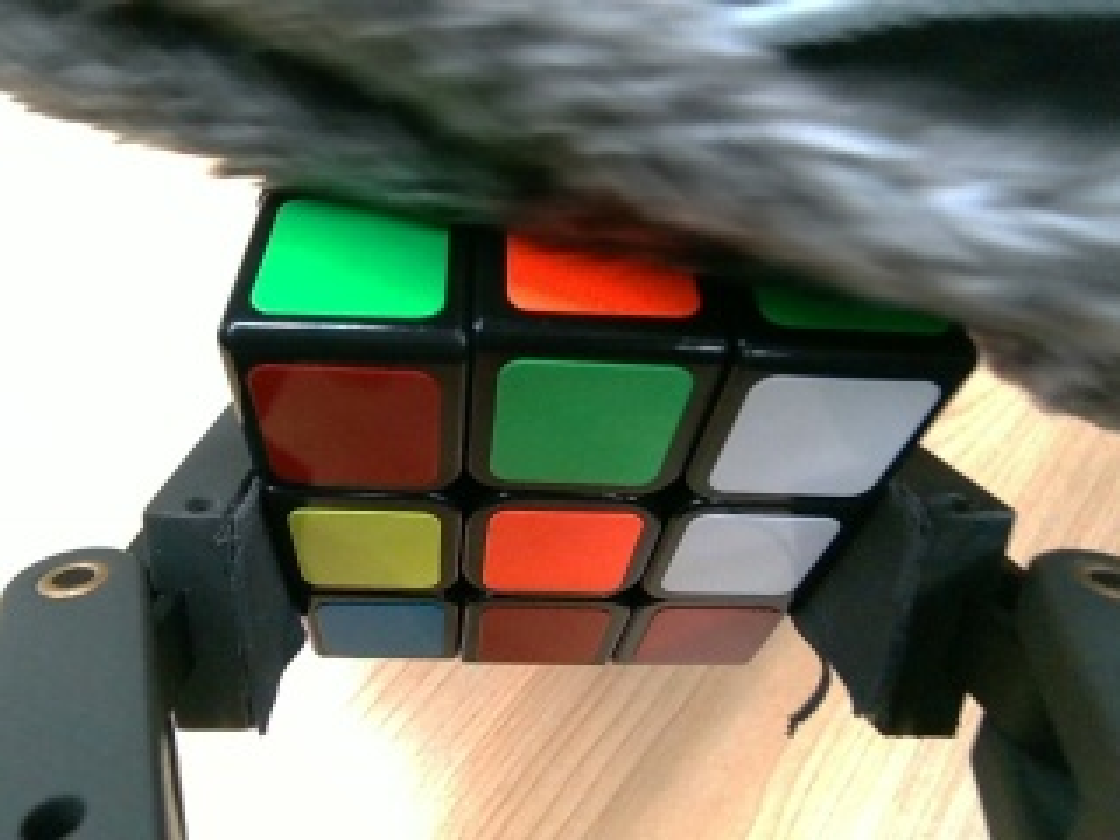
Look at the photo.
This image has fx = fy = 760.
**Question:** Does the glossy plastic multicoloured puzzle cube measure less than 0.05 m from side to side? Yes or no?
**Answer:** No.

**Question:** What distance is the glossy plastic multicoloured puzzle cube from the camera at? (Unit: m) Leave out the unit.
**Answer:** 0.074

